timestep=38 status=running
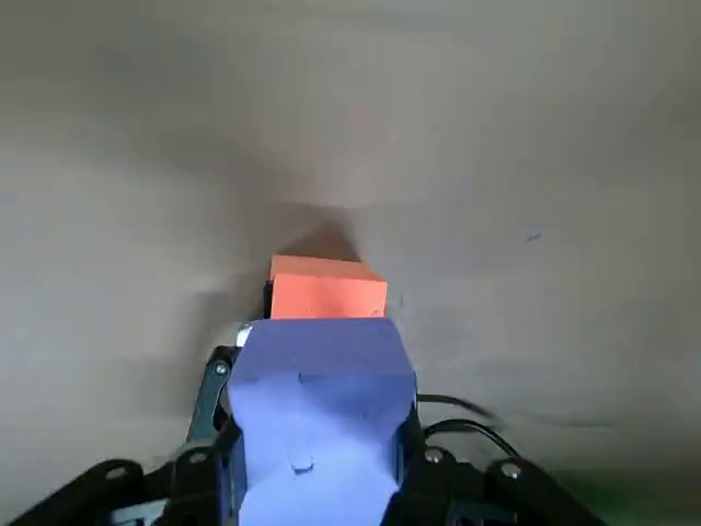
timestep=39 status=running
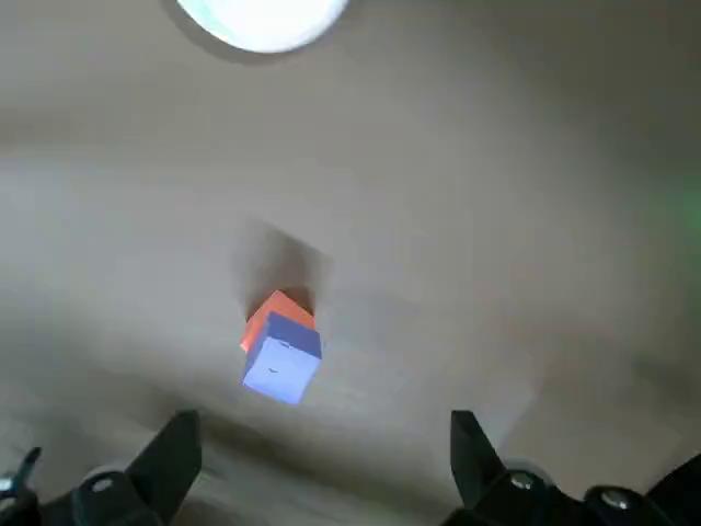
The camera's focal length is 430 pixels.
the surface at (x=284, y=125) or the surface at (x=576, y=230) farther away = The surface at (x=576, y=230).
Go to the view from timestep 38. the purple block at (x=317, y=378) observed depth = 12.8 cm.
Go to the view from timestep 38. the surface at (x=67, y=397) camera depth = 27.5 cm.
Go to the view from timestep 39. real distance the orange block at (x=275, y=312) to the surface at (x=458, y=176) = 26.4 cm.
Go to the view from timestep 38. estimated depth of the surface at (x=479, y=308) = 30.4 cm.
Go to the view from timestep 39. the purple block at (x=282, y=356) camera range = 40.9 cm.
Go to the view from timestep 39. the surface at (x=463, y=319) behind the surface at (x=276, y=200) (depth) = 7.4 cm.
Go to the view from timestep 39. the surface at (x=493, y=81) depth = 47.3 cm.
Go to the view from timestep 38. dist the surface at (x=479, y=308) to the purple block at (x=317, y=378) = 20.3 cm.
